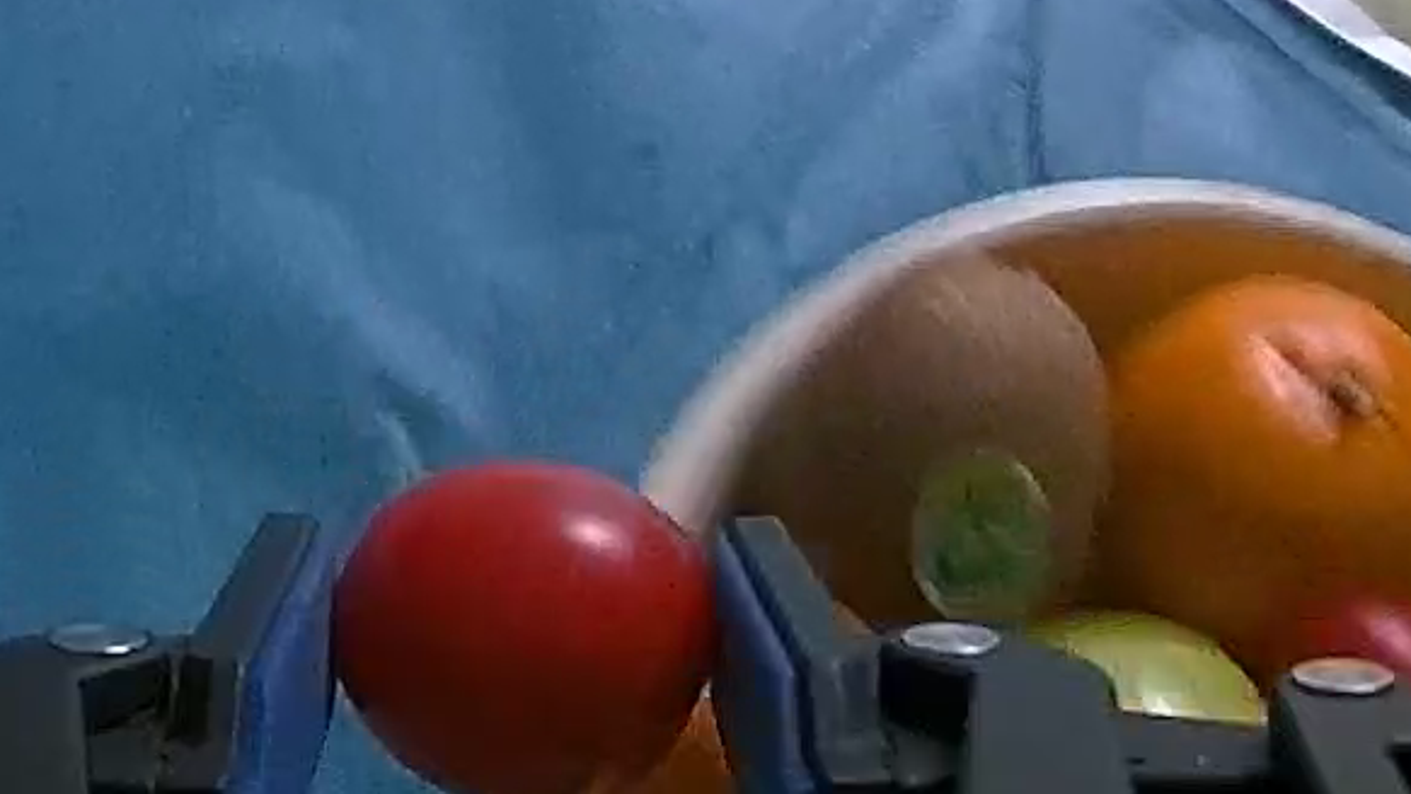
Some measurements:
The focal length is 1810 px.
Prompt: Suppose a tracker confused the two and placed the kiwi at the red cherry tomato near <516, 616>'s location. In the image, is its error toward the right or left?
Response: left

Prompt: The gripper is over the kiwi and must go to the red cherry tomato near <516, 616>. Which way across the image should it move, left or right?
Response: left

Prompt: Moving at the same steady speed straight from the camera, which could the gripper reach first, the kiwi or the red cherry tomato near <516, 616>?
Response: the red cherry tomato

